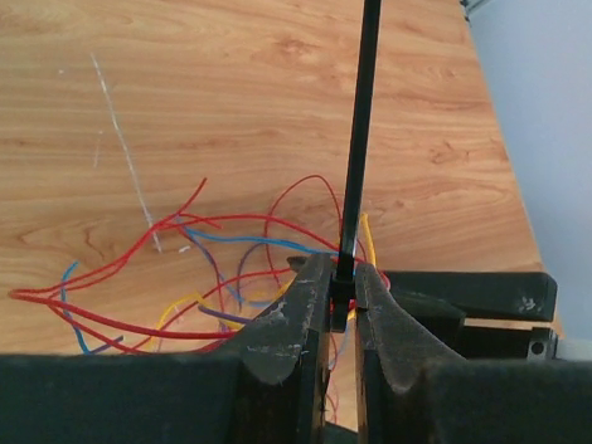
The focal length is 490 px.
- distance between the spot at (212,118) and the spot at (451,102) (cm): 37
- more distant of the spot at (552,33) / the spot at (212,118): spot at (552,33)
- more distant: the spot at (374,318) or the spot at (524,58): spot at (524,58)
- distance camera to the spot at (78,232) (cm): 36
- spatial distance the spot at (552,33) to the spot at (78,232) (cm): 71
